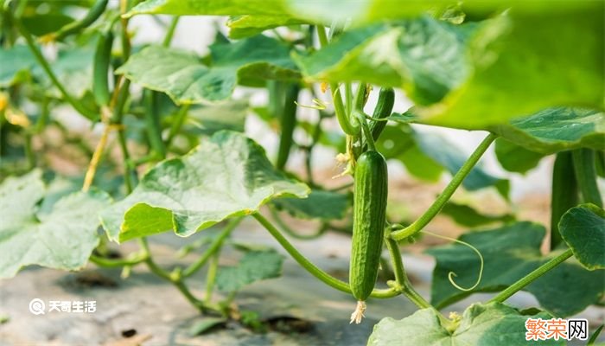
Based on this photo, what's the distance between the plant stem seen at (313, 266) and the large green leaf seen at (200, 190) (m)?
0.173 metres

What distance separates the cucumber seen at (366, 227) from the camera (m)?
0.923 metres

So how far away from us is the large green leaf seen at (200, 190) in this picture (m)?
1.118 metres

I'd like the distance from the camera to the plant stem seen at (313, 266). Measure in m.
1.006 metres

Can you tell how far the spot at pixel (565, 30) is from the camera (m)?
0.666 metres

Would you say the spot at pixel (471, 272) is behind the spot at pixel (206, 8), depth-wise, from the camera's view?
yep

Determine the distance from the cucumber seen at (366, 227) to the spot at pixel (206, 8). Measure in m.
0.225 metres

